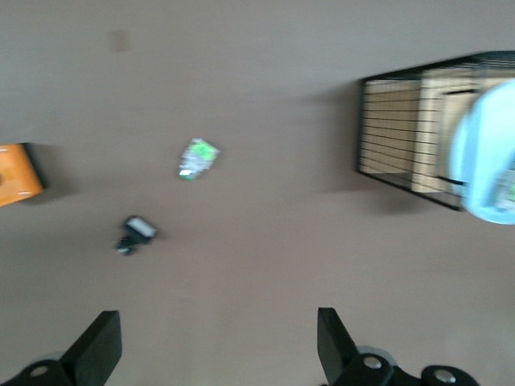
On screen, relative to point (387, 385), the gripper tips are higher.
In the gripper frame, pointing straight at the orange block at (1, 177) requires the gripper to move up.
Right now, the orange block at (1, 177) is 44.0 cm from the gripper tips.
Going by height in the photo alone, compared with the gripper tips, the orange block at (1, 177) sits higher.
